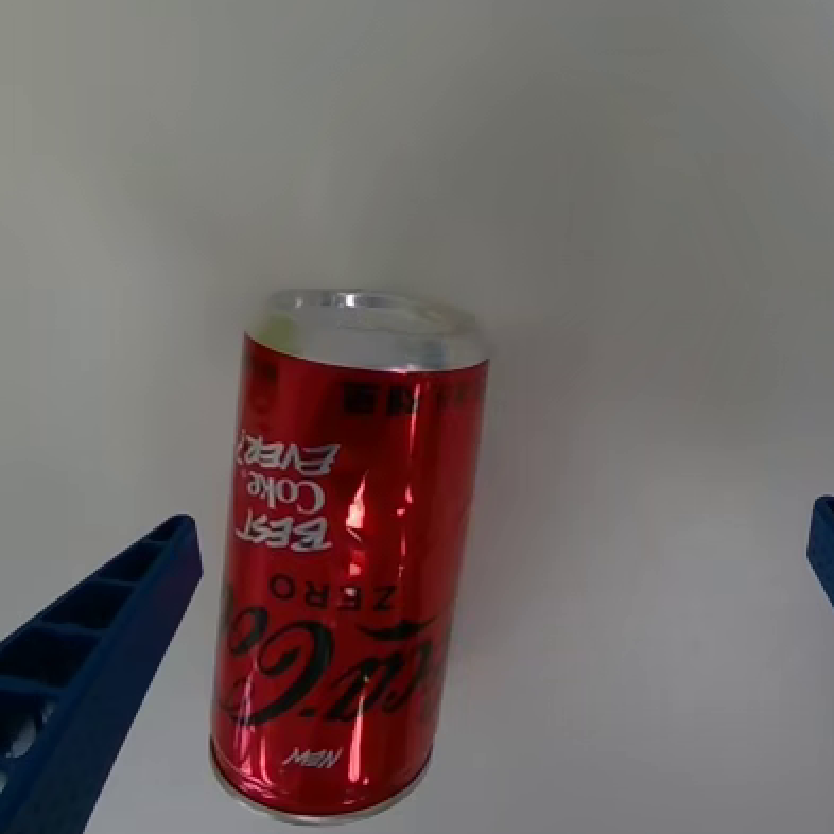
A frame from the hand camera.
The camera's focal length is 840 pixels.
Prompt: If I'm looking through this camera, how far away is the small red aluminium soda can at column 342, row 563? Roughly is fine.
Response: 0.16 meters

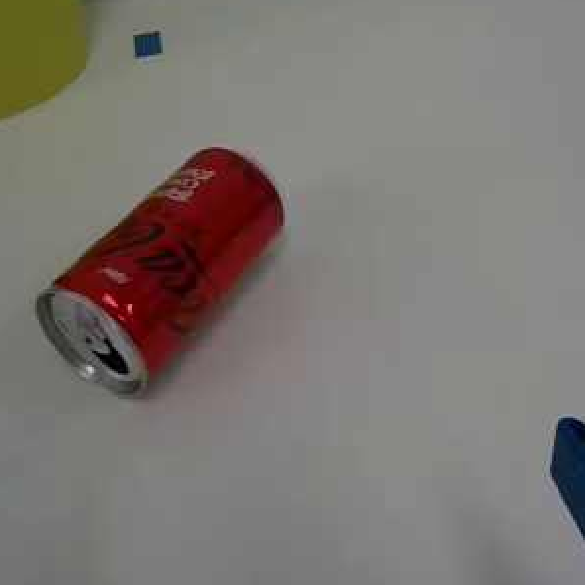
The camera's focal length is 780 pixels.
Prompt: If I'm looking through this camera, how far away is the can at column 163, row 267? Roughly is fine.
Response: 0.29 meters

